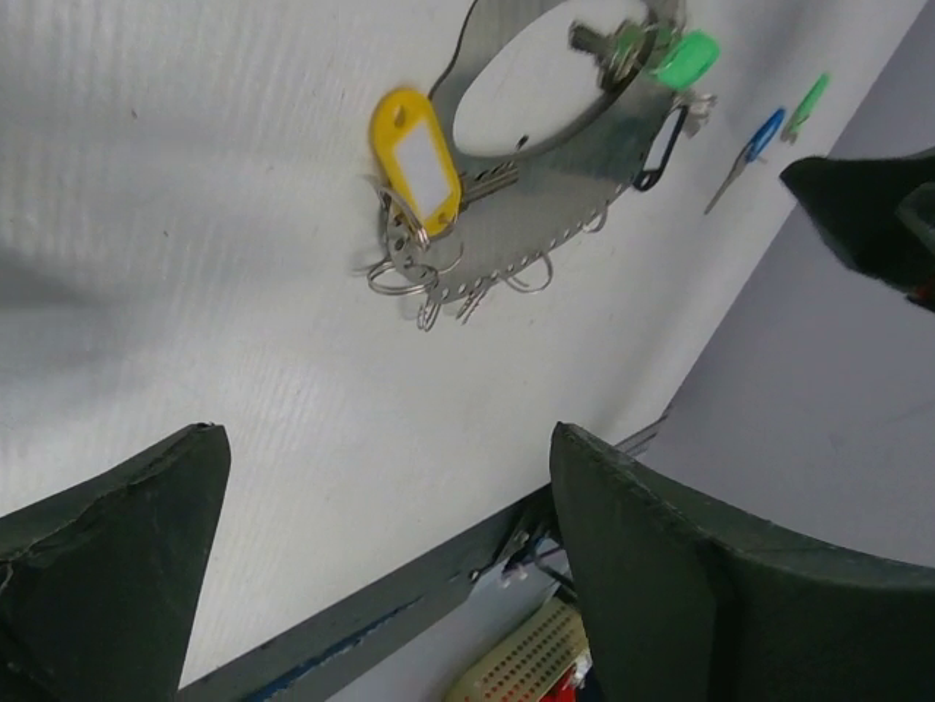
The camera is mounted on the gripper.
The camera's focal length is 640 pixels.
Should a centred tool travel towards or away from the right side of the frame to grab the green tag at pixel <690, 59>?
Towards
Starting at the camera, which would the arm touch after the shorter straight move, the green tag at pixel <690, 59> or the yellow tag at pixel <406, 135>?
The yellow tag
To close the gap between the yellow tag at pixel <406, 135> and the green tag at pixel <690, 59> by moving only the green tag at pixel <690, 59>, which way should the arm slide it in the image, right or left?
Left
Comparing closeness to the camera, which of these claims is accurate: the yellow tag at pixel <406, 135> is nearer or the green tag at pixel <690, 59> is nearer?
The yellow tag is nearer
